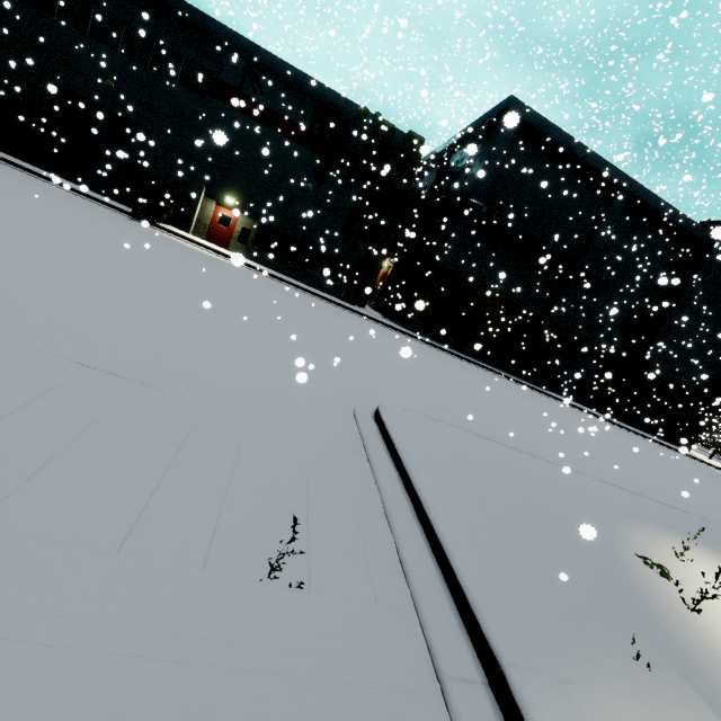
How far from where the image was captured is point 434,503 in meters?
4.29

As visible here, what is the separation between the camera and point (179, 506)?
304cm

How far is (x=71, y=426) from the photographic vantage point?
3.37 metres

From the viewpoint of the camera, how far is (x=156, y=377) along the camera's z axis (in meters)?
4.85

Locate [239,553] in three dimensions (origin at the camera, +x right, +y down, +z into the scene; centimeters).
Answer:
(-97, 155, 288)

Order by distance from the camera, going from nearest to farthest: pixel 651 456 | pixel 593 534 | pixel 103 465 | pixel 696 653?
pixel 593 534 < pixel 103 465 < pixel 696 653 < pixel 651 456

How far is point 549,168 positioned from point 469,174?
209 inches

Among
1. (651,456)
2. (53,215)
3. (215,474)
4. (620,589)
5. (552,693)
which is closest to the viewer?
(552,693)

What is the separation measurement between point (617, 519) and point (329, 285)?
807 inches

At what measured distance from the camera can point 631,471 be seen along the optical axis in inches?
533

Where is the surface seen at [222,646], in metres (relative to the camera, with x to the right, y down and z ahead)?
(-0.85, 1.75, 2.21)

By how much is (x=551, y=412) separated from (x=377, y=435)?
16.6m

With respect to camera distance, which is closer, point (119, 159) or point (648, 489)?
point (648, 489)

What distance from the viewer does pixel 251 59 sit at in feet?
65.0

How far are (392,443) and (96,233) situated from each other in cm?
1230

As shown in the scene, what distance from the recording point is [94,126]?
2002 centimetres

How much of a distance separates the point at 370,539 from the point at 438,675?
1.26 meters

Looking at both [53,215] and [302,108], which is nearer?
[53,215]

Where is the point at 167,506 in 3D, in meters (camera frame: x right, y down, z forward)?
(-1.60, 1.21, 2.98)

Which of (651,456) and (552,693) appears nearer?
(552,693)

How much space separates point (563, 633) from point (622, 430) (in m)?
30.4

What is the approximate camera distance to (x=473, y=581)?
130 inches

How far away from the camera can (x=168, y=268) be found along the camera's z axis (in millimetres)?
11617
